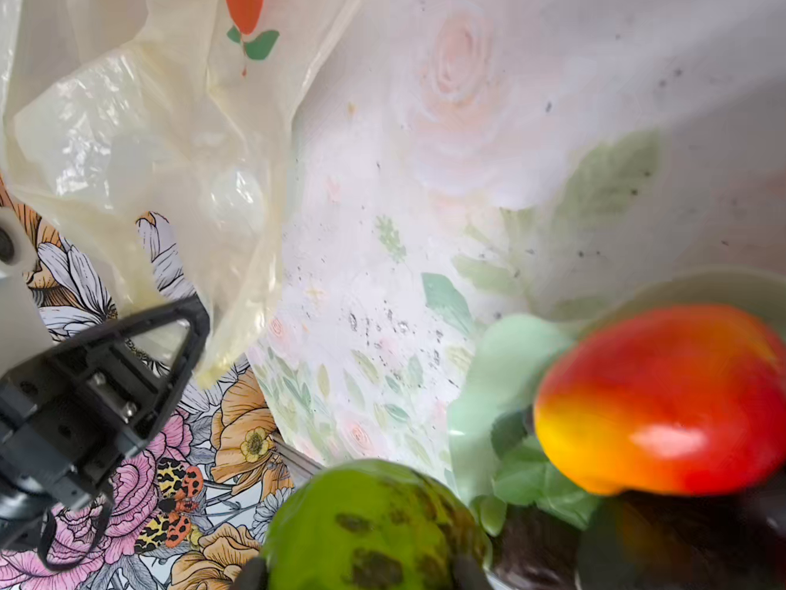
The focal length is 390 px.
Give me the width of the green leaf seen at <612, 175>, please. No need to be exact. Approx. 3 centimeters.
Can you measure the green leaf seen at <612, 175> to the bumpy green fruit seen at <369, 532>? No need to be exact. Approx. 17 centimeters.
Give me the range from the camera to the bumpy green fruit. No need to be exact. Approx. 8 centimeters.
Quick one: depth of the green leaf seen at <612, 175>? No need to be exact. Approx. 17 centimeters.
